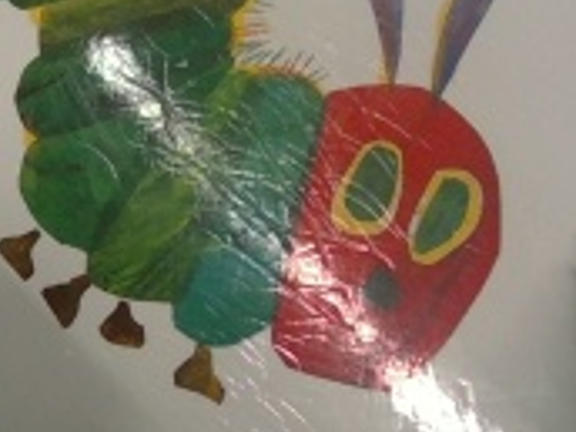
Depth to point x=567, y=92, please. (Unit: cm) Roughly is fine. Digits only.
11
I want to know how far point x=386, y=276 is from the camera. (Unit: cm) Roughly is fine. Digits only.
10
Along the viewing direction, how far away is point x=35, y=400? (Unit: cm) Roughly is fine. Digits only.
9
